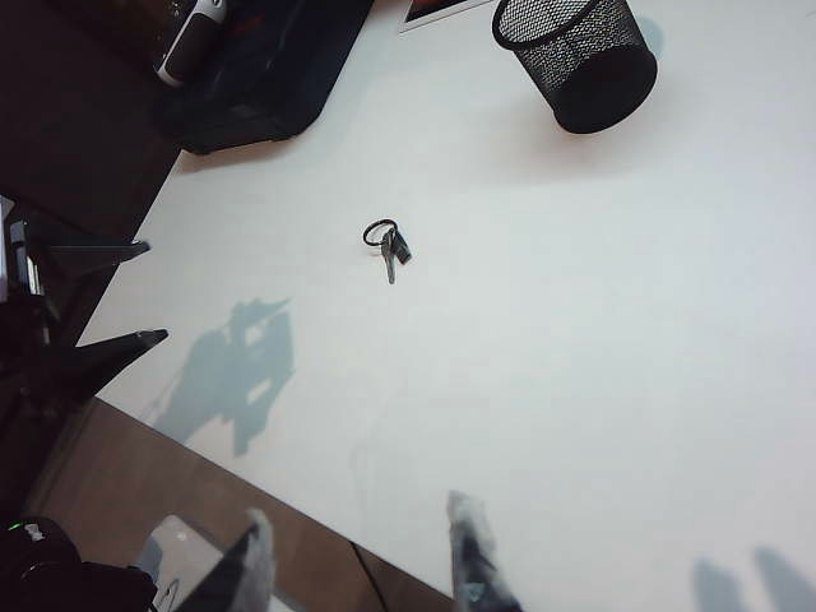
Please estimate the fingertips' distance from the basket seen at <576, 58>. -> Approx. 0.397 m
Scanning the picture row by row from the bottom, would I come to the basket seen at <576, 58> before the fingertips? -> No
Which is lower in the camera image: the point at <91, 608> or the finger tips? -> The point at <91, 608>
